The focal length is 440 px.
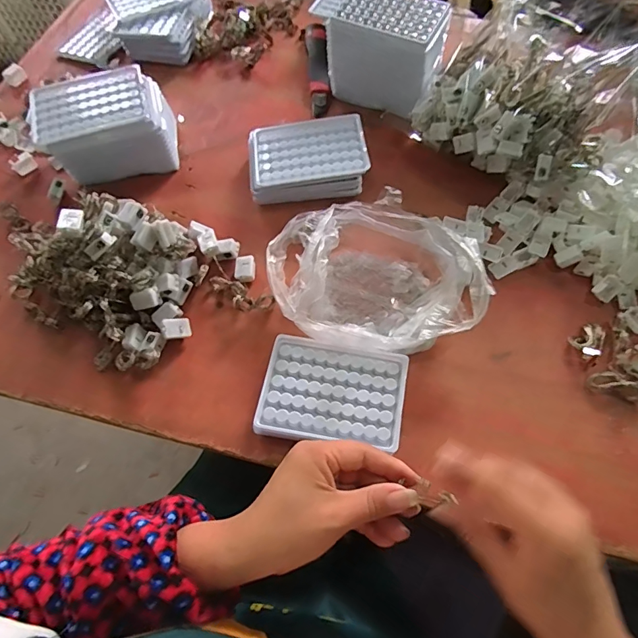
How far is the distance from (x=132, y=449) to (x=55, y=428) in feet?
0.61

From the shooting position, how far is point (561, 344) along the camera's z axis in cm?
43.7

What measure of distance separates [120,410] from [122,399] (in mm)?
12

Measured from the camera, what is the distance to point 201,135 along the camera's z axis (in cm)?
60.4

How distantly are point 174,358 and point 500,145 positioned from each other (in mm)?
417

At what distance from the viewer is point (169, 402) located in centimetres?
42.2

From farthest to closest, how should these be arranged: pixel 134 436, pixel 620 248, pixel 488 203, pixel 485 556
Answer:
pixel 134 436 → pixel 488 203 → pixel 620 248 → pixel 485 556

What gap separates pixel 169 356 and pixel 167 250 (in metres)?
0.11

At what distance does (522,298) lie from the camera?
0.47 meters

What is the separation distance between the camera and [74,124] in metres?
0.52

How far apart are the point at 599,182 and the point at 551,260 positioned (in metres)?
0.10

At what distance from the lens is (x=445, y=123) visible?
520 millimetres

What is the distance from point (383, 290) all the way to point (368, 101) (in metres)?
0.29

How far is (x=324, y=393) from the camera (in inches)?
15.83

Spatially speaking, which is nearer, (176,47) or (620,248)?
(620,248)

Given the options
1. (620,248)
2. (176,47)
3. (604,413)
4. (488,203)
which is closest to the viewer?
(604,413)

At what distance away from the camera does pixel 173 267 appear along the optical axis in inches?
18.49

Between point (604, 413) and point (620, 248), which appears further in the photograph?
point (620, 248)

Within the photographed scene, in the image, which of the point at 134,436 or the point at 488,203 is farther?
the point at 134,436

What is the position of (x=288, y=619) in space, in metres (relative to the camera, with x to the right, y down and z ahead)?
(-0.023, 0.234, 0.327)

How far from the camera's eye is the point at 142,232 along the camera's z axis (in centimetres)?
45.7

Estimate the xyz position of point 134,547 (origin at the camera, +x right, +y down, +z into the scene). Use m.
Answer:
(-0.123, 0.153, 0.288)

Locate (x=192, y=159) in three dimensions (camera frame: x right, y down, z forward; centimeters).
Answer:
(-16.2, -20.3, 58.4)
